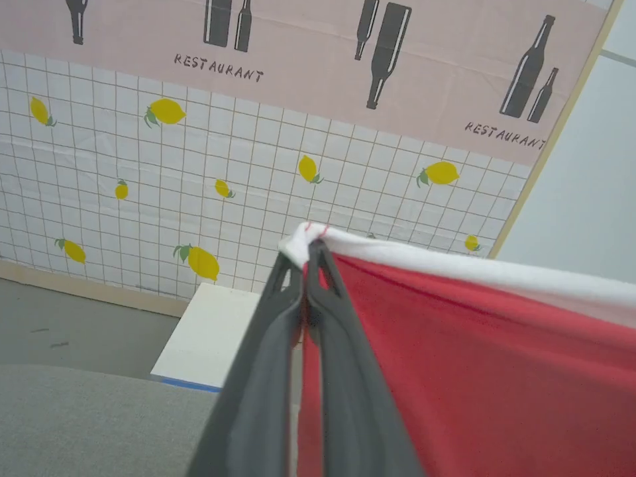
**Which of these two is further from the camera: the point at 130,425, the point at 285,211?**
point at 285,211

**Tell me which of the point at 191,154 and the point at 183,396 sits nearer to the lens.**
point at 183,396

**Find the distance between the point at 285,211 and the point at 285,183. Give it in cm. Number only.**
6.2

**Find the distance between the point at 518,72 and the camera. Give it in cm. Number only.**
58.4

